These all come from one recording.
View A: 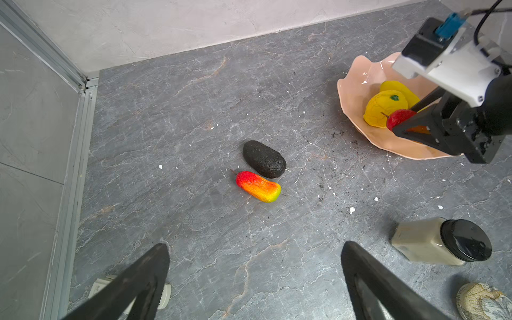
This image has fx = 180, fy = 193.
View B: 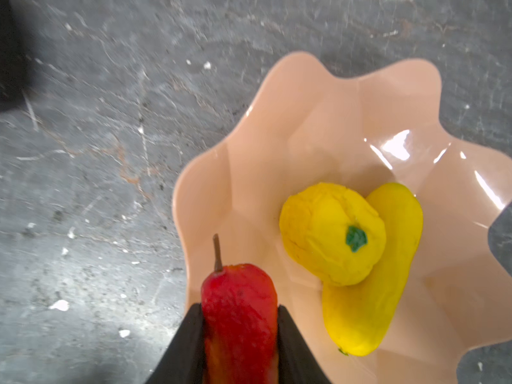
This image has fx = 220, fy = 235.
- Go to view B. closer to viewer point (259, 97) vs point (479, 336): Point (259, 97).
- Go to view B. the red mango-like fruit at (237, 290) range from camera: 7 centimetres.
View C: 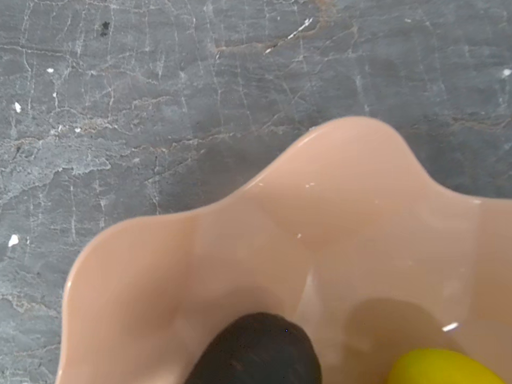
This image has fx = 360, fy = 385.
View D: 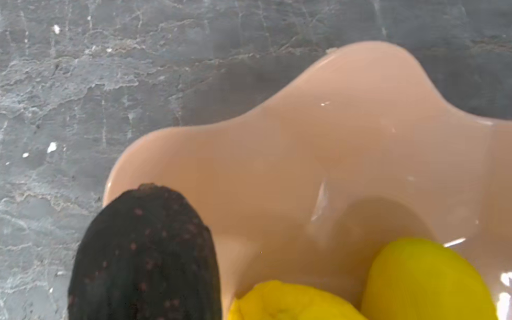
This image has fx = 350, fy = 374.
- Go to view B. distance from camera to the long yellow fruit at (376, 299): 15 centimetres.
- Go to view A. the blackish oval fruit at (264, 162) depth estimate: 32 centimetres.
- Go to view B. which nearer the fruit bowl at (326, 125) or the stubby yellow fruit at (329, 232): The stubby yellow fruit.
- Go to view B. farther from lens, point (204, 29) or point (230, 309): Point (204, 29).
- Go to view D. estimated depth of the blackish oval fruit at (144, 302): 8 centimetres.
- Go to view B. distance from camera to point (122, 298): 17 centimetres.
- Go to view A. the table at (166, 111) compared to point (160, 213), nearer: Point (160, 213).
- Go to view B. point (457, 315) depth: 18 centimetres.
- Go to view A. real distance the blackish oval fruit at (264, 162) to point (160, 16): 44 centimetres.
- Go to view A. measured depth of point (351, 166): 36 centimetres.
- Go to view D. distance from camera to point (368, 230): 19 centimetres.
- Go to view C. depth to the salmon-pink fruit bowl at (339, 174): 14 centimetres.
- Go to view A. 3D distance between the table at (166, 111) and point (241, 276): 37 centimetres.
